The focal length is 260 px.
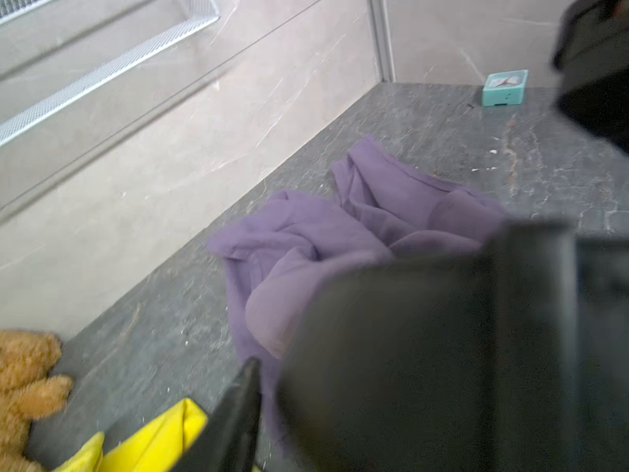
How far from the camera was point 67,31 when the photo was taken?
359mm

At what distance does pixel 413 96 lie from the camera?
24.36 inches

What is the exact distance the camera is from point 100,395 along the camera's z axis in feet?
1.281

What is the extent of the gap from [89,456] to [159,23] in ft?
1.828

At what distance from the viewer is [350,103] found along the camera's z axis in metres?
0.708

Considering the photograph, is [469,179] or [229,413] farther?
[469,179]

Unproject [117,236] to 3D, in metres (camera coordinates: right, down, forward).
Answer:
(-0.374, 0.001, 0.493)

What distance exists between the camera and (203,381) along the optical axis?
34.8 cm

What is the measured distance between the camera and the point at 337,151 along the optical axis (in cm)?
58.3

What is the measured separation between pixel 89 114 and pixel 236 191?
27.8 cm

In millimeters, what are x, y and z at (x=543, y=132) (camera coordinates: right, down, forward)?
(357, -151, 412)

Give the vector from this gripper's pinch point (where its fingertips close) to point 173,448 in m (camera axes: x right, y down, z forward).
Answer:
(-0.153, 0.172, 0.199)

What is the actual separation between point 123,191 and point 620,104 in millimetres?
591

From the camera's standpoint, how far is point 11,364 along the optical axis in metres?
0.403

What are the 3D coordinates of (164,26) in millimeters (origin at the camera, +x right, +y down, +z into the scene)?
(-249, -324, 419)

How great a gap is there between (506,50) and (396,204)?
432mm

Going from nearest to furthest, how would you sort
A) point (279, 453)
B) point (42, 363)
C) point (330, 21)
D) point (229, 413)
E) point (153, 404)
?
point (229, 413) → point (279, 453) → point (153, 404) → point (42, 363) → point (330, 21)

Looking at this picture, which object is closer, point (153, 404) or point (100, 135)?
point (153, 404)

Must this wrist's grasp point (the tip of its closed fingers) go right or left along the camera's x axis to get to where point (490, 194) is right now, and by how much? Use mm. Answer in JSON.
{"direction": "right", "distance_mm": 249}

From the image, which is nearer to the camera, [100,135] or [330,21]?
[100,135]

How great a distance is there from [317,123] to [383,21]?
29.2 cm

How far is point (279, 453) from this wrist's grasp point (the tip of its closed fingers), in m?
0.240

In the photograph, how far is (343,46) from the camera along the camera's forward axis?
638 mm

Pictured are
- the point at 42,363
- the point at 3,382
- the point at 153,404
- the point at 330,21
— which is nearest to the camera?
the point at 153,404

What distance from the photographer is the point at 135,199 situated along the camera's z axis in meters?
0.489

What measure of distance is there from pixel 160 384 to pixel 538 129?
2.191 ft

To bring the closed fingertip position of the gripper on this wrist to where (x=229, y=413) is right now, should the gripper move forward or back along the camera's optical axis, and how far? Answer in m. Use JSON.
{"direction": "back", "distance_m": 0.024}
